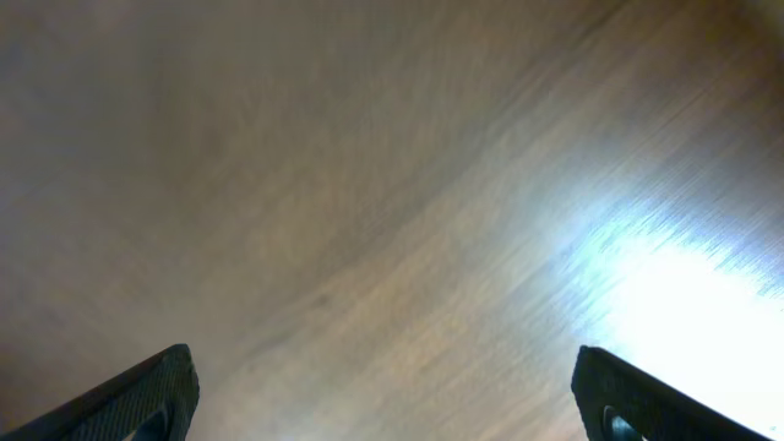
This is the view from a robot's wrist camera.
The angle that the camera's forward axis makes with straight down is 10 deg.
